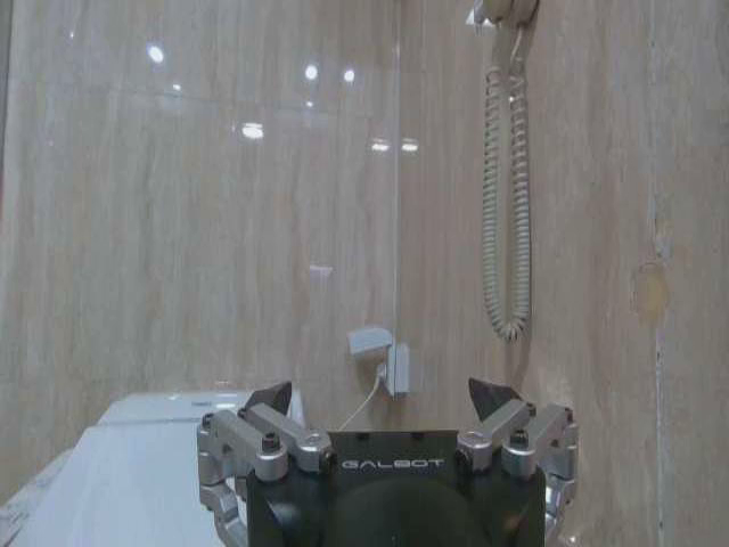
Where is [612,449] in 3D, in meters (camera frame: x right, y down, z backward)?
(0.199, 0.099, -0.301)

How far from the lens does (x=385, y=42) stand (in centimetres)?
106.2

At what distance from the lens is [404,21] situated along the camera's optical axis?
106.2cm

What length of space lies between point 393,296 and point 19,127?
0.974 metres

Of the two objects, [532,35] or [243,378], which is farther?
[243,378]

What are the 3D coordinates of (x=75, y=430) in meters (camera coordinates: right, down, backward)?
(-0.678, 0.246, -0.849)

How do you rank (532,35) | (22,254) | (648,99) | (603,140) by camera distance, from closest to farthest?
(648,99) → (603,140) → (532,35) → (22,254)

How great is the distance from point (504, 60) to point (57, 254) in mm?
1022

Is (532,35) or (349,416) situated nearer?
(532,35)

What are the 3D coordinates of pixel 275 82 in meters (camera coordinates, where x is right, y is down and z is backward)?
(-0.257, -0.419, -1.004)

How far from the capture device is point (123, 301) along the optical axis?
0.894 m

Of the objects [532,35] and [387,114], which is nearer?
[532,35]

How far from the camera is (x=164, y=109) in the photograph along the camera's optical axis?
0.953 meters

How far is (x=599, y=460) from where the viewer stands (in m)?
0.315

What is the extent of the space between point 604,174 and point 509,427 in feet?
0.872

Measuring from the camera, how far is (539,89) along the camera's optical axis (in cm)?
40.9

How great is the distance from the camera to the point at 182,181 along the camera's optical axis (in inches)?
37.14

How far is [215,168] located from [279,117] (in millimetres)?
196

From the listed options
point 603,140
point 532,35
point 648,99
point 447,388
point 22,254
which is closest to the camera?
point 648,99

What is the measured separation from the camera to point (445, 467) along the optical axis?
12.0cm

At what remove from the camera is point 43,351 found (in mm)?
856

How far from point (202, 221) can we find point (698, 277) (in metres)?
0.958

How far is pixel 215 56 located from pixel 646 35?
99.7 cm
